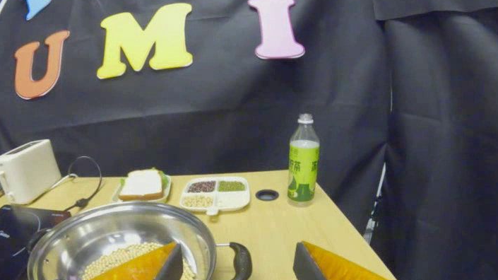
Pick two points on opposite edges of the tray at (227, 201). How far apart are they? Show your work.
Physical span ~ 16.9 cm
Opposite edges: (180, 198), (250, 193)
Apparent span = sqrt((250 - 180)**2 + (198 - 193)**2) = 70 px
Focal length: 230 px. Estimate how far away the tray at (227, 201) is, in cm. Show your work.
Distance from the camera = focal length * physical span / apparent span = 230 * 16.9 / 70 = 55.5 cm
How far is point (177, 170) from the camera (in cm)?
82.3
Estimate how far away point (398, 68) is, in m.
0.595
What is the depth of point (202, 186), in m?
0.592
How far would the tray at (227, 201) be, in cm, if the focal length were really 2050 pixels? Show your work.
Distance from the camera = focal length * physical span / apparent span = 2050 * 16.9 / 70 = 494.9 cm
